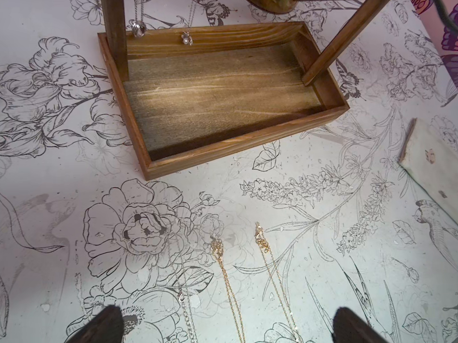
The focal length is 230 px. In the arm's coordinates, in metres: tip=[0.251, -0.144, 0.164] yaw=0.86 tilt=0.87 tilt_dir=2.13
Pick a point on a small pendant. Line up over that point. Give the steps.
Small pendant: pixel (186, 37)
Where the gripper would land: (177, 295)
Offset right in the picture ≈ -0.016 m (measured parallel to the ground, though from here the point appears right of the landing spot)
Offset up in the picture ≈ 0.264 m
Picture right, in the arm's axes = (cos(yaw), sin(yaw)) = (cos(0.86), sin(0.86)) = (0.652, 0.758)
Picture up, in the arm's axes = (-sin(yaw), cos(yaw)) = (-0.758, 0.652)
Move = offset right × picture right + offset up × picture up = -0.016 × (0.652, 0.758) + 0.264 × (-0.758, 0.652) = (-0.211, 0.160) m
Goal = tip + move = (0.251, -0.144) + (-0.211, 0.160) = (0.040, 0.016) m
Length of the move = √((-0.211)² + 0.160²) = 0.265 m
Already lined up (within 0.02 m)? 0.265 ≥ 0.02, so no
